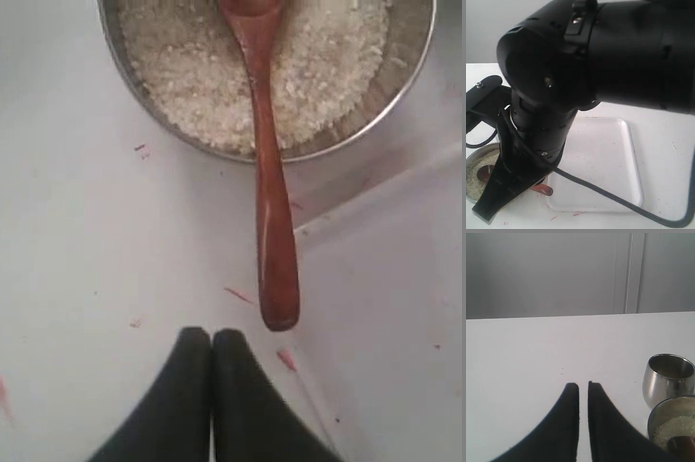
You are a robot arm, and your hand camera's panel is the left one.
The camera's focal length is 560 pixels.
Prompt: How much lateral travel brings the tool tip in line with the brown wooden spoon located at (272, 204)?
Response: right: 0.026 meters

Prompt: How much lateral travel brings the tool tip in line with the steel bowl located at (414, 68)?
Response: right: 0.086 meters

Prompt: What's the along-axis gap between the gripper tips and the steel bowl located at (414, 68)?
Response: roughly 0.139 meters

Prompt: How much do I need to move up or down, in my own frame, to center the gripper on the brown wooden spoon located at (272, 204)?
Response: up: 0.014 meters

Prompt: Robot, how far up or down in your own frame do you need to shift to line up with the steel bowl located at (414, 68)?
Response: up: 0.060 meters

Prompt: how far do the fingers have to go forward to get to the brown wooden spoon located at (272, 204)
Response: roughly 0.101 meters

